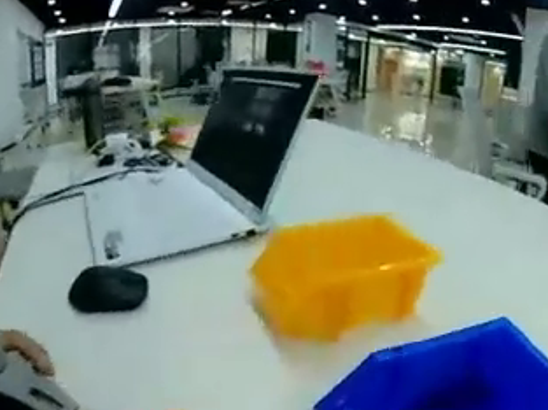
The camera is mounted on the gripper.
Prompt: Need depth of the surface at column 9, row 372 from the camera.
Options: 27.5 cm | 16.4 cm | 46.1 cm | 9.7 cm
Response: 16.4 cm

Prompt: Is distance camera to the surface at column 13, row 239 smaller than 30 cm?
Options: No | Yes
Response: No

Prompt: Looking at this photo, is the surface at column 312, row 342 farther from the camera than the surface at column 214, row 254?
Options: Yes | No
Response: No

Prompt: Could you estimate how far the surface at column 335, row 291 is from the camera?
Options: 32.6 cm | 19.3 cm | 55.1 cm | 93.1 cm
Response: 32.6 cm

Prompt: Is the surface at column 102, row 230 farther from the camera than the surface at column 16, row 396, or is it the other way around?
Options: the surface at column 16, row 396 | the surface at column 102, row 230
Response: the surface at column 102, row 230

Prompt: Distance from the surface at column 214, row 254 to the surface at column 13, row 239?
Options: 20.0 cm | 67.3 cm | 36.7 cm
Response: 36.7 cm

